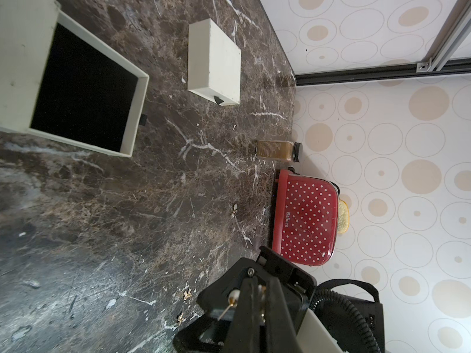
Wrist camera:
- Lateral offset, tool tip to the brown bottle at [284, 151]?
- right 5.8 cm
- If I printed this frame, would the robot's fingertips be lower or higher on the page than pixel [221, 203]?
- lower
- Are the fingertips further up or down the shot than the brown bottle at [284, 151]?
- down
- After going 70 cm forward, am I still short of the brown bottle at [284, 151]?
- no
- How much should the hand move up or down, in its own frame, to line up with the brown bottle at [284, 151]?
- down 6.6 cm
